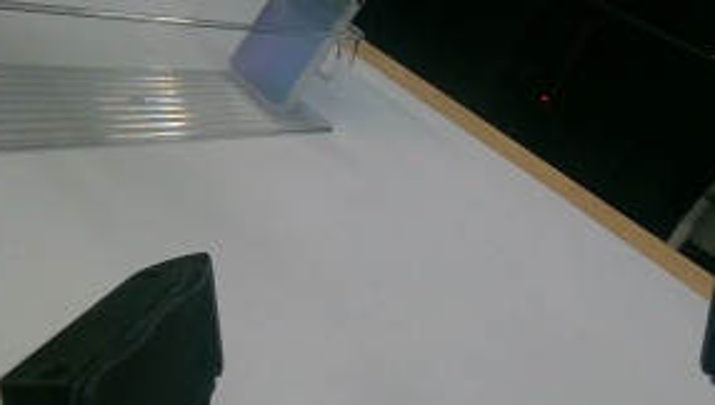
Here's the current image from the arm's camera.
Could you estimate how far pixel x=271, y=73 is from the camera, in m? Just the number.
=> 0.404
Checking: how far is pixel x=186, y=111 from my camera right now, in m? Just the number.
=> 0.367
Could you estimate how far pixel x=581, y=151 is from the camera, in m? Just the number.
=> 1.797
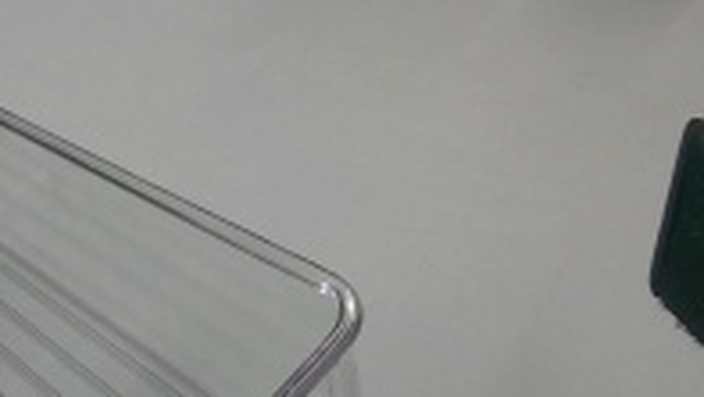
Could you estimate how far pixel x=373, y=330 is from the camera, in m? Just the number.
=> 0.212
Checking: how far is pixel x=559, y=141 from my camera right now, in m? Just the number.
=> 0.264
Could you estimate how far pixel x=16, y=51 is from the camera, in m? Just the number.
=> 0.362
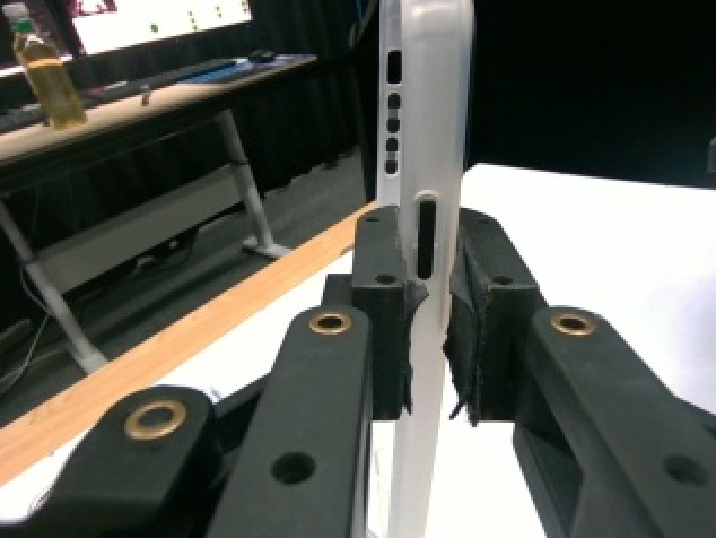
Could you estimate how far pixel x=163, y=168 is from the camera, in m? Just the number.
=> 1.935
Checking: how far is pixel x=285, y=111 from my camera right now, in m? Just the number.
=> 2.470
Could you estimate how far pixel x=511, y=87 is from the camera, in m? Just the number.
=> 1.010
